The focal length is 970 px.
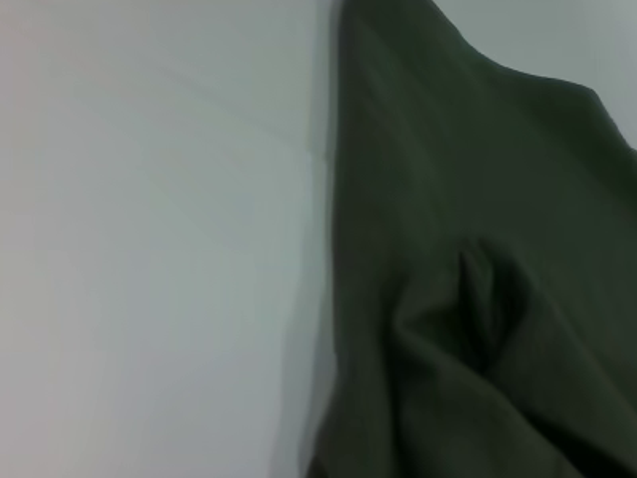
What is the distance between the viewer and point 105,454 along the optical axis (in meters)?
0.21

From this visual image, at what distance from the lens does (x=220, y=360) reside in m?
0.25

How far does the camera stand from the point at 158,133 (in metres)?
0.30

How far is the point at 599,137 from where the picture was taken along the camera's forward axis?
0.53m

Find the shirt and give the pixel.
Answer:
[559,322]

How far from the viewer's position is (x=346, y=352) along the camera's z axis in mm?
271

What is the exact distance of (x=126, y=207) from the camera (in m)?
0.27

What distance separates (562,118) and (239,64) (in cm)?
22.8

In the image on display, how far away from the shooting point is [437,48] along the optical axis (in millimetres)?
468

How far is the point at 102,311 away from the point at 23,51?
0.09 m

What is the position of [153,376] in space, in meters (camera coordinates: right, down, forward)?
(-0.039, 0.033, 0.231)

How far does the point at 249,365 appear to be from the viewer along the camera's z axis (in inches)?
9.97

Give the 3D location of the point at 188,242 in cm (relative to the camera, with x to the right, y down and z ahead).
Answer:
(-3.6, 0.1, 27.2)

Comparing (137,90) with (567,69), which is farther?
(567,69)

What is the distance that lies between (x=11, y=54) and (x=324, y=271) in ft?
0.36

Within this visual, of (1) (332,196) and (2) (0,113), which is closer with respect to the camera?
(2) (0,113)

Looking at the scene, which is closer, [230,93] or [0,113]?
[0,113]

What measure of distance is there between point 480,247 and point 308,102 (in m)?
0.09
